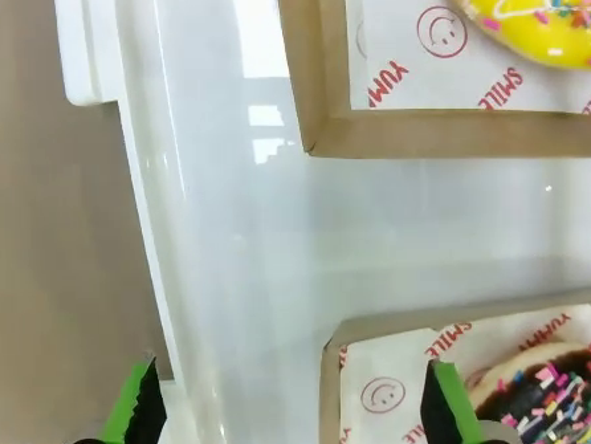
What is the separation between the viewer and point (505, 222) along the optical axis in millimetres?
163

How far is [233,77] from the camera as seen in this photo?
0.491 feet

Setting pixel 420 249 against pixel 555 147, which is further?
pixel 420 249

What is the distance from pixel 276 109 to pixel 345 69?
26mm

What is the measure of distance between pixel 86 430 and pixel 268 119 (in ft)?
0.527

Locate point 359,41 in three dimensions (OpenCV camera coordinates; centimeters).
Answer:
(2.1, -5.8, 14.6)

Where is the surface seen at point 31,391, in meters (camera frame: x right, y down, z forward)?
(-0.121, 0.078, 0.188)

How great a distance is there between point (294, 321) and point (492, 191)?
85 millimetres

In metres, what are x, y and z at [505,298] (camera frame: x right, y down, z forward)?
(0.080, 0.029, 0.170)

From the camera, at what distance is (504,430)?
0.101 m

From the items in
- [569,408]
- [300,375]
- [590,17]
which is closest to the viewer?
[590,17]

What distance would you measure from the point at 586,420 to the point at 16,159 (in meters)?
0.237

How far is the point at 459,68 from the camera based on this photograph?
0.149 meters

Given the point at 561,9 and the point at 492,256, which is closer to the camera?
the point at 561,9

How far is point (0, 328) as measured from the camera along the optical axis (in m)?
0.180

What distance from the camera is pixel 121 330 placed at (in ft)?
0.590

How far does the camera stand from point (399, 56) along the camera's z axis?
0.487 feet

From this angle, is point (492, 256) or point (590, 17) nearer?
point (590, 17)

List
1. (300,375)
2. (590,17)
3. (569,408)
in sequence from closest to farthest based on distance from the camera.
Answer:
(590,17) → (569,408) → (300,375)

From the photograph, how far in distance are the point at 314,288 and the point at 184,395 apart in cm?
6.1

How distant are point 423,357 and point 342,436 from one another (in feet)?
0.156

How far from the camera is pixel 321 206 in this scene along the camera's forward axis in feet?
0.528

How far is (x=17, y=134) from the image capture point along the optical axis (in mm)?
160
